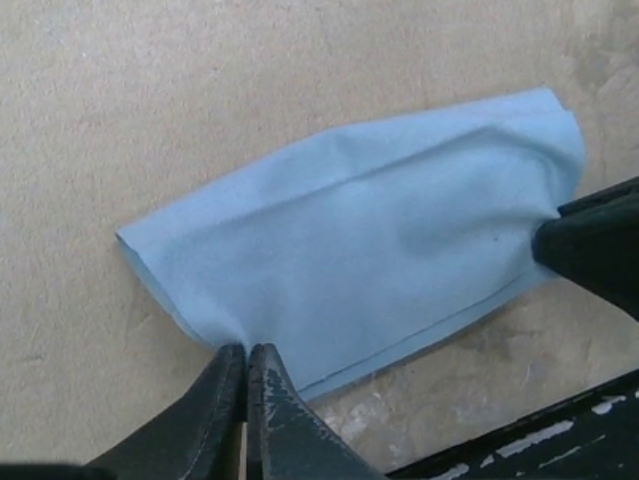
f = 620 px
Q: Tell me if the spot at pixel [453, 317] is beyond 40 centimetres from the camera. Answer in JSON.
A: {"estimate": false}
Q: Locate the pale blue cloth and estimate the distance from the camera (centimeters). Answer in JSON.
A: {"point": [367, 234], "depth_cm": 17.2}
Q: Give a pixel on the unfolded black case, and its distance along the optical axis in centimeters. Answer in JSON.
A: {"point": null, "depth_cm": null}
